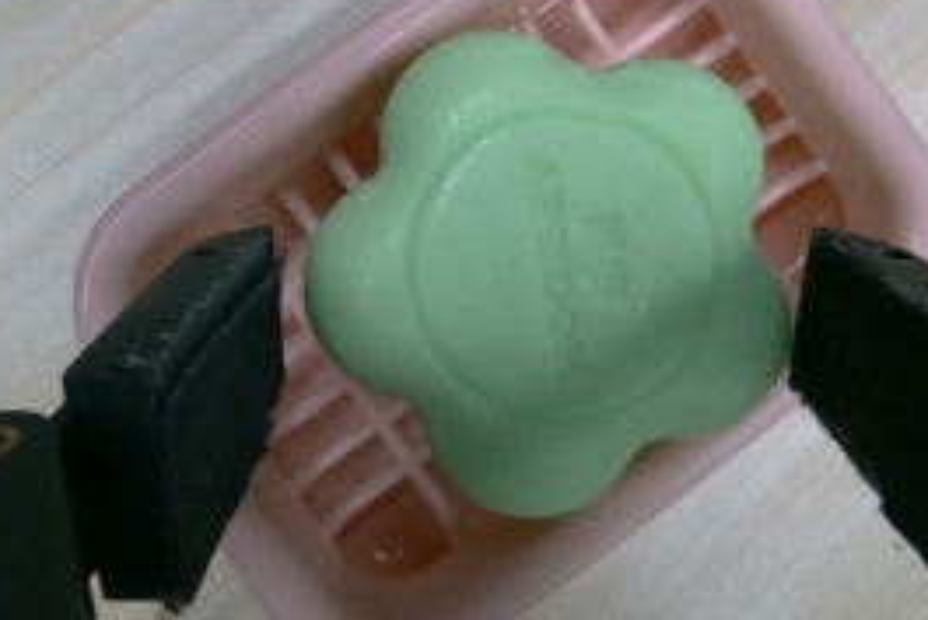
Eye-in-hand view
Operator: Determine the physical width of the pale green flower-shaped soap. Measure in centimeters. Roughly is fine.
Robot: 6 centimeters
